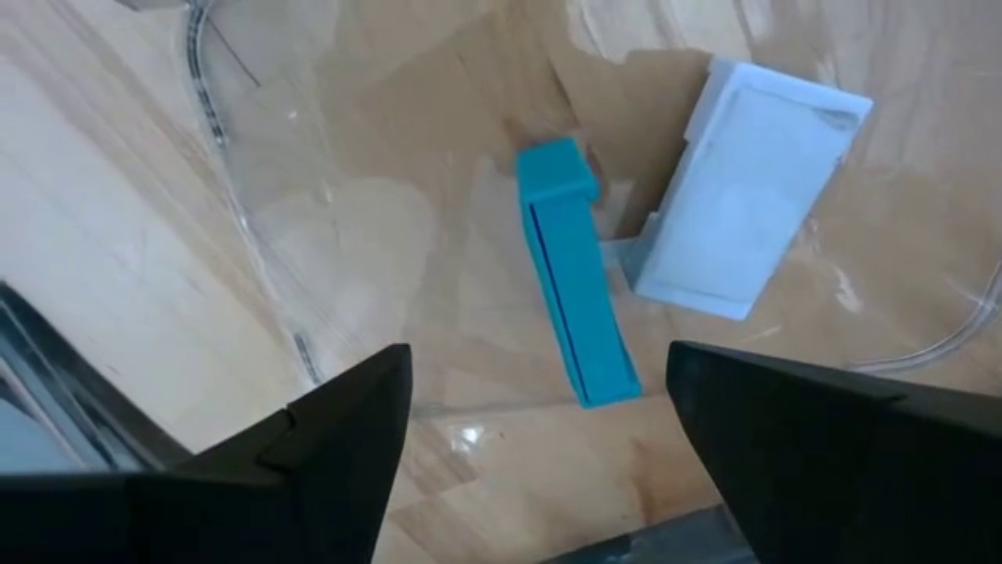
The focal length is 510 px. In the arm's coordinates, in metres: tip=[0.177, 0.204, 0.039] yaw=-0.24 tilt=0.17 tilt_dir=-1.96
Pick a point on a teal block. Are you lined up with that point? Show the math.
Teal block: at (573, 274)
Spot straight below the gripper: (544, 328)
Gap right in the picture ~ 0.006 m
Gap up in the picture ~ 0.015 m
Picture right, in the arm's axes = (cos(yaw), sin(yaw)) = (cos(-0.24), sin(-0.24)) = (0.971, -0.238)
Picture up, in the arm's axes = (-sin(yaw), cos(yaw)) = (0.238, 0.971)
Move = gap right * picture right + gap up * picture up = 0.006 * (0.971, -0.238) + 0.015 * (0.238, 0.971) = (0.009, 0.013) m
Goal = tip + move = (0.177, 0.204) + (0.009, 0.013) = (0.186, 0.217) m
Distance to move = sqrt(0.009**2 + 0.013**2) = 0.016 m
Lined up (within 0.02 m)? 0.016 < 0.02, so yes
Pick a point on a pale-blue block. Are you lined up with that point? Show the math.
Pale-blue block: at (744, 188)
Spot straight below the gripper: (544, 328)
Gap right in the picture ~ 0.049 m
Gap up in the picture ~ 0.028 m
Picture right, in the arm's axes = (cos(yaw), sin(yaw)) = (cos(-0.24), sin(-0.24)) = (0.971, -0.238)
Picture up, in the arm's axes = (-sin(yaw), cos(yaw)) = (0.238, 0.971)
Move = gap right * picture right + gap up * picture up = 0.049 * (0.971, -0.238) + 0.028 * (0.238, 0.971) = (0.054, 0.016) m
Goal = tip + move = (0.177, 0.204) + (0.054, 0.016) = (0.231, 0.220) m
Distance to move = sqrt(0.054**2 + 0.016**2) = 0.056 m
Lined up (within 0.02 m)? 0.056 >= 0.02, so no
